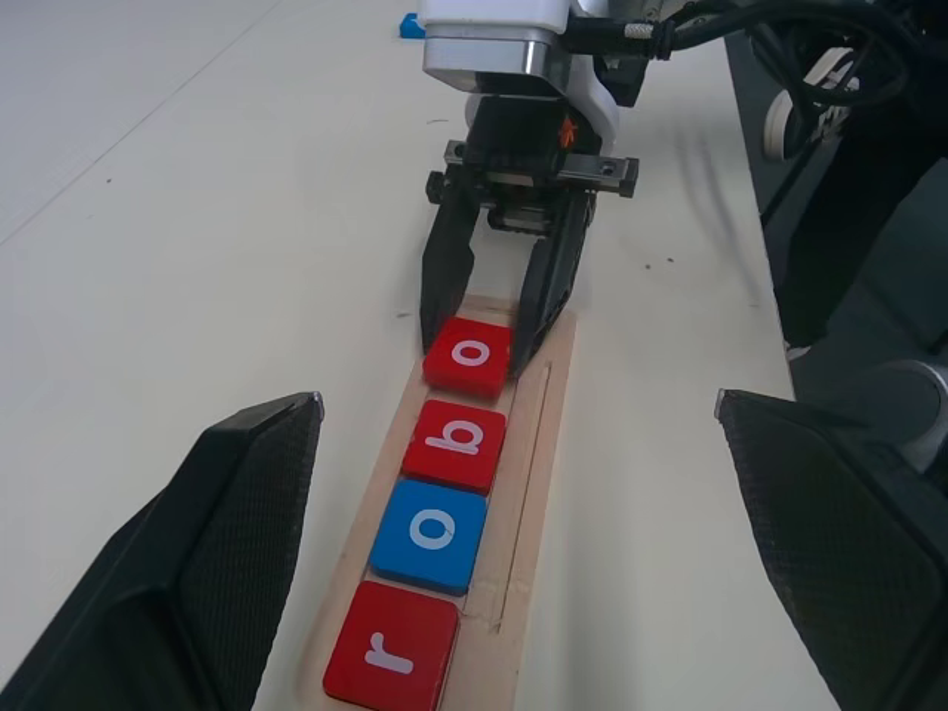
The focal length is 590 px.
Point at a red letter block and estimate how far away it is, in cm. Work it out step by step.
Position in the image: (455, 445)
Edges: (414, 435), (499, 455)
Size in the image = sqrt((499 - 414)**2 + (455 - 435)**2) = 87 px
Actual size ~ 3.0 cm
Depth = focal length * actual size / size in the image = 590 * 3.0 / 87 = 20.3 cm
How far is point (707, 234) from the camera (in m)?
0.287
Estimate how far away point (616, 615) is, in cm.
17.3
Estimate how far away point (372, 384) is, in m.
0.233
